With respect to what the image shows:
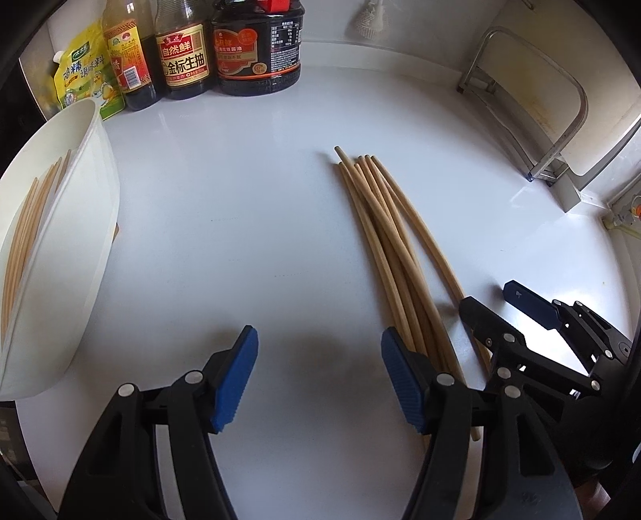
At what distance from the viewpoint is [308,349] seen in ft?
0.43

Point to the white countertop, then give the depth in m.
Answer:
(248,208), 0.161 m

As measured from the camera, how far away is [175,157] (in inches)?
6.93

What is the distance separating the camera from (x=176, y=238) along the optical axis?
0.15m

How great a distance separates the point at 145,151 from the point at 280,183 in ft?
0.51

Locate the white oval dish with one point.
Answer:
(86, 224)

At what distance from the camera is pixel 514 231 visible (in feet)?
0.60

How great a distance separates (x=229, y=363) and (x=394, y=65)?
1.380ft

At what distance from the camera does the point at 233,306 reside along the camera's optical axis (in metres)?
0.14

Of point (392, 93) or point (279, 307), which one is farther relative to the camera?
point (392, 93)

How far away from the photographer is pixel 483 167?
0.699 ft

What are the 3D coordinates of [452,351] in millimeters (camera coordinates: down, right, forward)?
(52, 81, 129)

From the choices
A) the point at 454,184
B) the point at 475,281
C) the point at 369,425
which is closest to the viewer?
the point at 369,425

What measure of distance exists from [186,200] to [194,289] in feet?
0.24

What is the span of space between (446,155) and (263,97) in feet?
0.68

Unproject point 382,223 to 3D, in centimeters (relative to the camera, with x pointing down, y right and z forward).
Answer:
(-3.0, 4.1, 15.7)

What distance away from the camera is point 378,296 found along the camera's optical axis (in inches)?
5.78

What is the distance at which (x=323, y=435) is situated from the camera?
0.11 m

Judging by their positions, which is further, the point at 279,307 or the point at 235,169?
the point at 235,169
